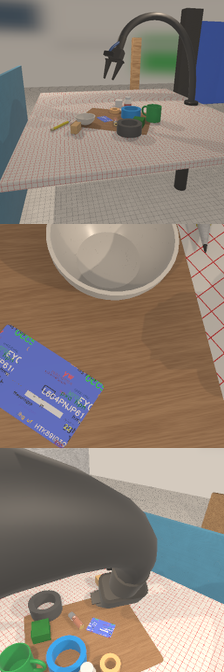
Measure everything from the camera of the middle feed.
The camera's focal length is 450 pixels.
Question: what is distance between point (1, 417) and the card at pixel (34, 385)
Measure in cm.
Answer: 3.1 cm.

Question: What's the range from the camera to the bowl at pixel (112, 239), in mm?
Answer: 362 mm.

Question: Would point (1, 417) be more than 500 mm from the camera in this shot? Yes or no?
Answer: No.

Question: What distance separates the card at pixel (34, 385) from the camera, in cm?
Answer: 31.7 cm.

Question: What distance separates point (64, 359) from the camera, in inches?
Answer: 12.8 in.

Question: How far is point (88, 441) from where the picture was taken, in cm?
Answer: 30.8 cm.

